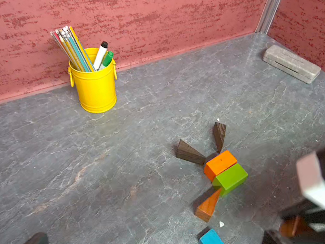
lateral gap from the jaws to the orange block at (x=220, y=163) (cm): 12.9 to the right
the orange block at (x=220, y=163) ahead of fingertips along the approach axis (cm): 28.6
